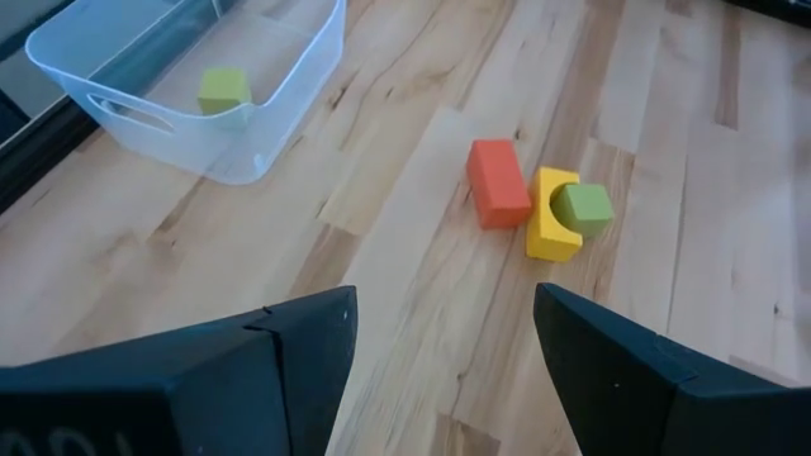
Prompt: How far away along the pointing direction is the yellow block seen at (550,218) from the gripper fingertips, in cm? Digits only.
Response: 17.3

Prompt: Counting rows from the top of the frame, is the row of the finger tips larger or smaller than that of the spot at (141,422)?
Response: smaller

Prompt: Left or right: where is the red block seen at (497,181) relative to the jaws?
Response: right

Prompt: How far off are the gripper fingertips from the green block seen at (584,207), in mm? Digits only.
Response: 216

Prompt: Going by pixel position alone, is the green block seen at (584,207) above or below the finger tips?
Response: above

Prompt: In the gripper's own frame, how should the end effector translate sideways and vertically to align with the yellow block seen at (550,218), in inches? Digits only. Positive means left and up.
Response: -3.4, -1.3

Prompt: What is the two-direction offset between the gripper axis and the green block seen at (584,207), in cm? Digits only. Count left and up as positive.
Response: -11.3, -2.6

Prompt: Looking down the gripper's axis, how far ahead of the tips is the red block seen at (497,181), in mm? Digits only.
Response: 192

